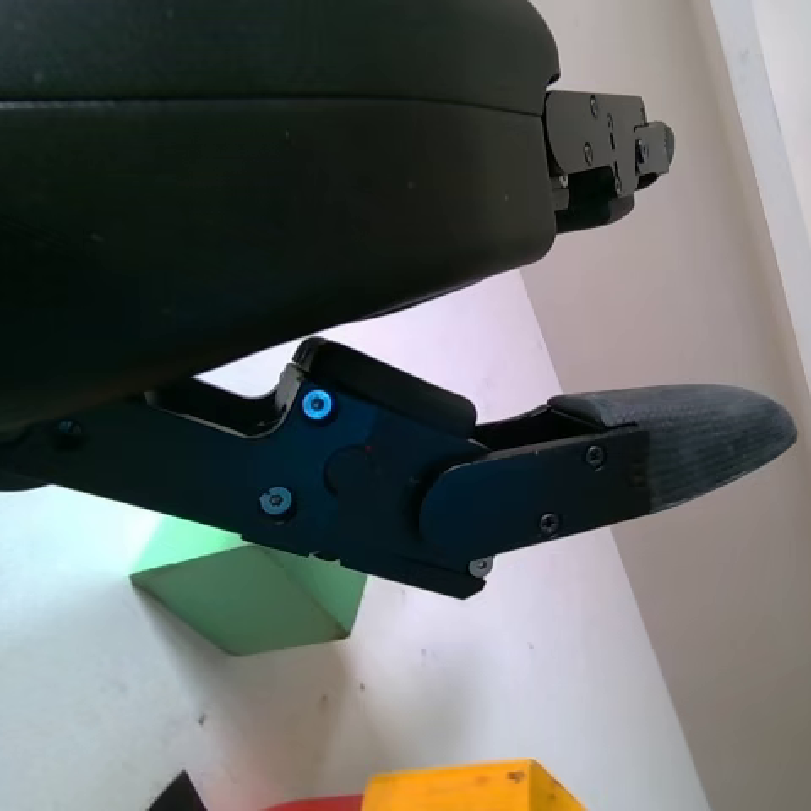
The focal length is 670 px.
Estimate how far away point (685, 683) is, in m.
0.70
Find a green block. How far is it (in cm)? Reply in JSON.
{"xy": [247, 592], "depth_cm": 17.2}
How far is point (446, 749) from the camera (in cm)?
29.3
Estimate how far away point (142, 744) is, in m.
0.17
